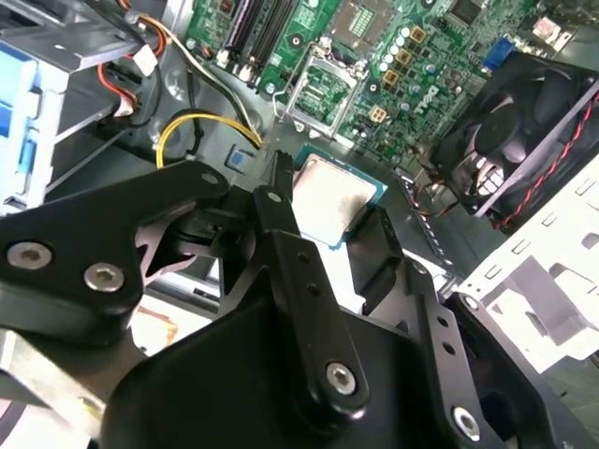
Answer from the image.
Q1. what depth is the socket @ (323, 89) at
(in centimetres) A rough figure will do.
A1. I'd estimate 32 cm.

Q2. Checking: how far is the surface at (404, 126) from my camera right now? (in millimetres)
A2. About 333 mm.

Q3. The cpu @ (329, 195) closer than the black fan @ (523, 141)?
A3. Yes

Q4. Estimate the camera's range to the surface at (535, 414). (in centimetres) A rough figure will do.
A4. About 9 cm.

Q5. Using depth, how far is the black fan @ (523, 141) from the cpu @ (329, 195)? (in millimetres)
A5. That's roughly 142 mm.

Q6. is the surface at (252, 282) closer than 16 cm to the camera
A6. Yes

